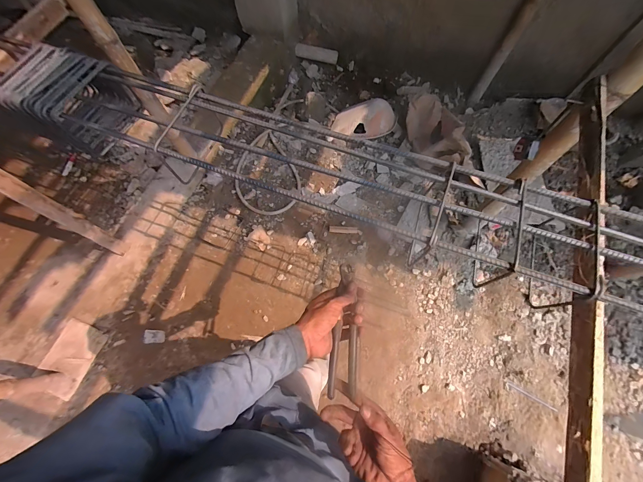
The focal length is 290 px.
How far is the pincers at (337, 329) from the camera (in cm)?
49.6
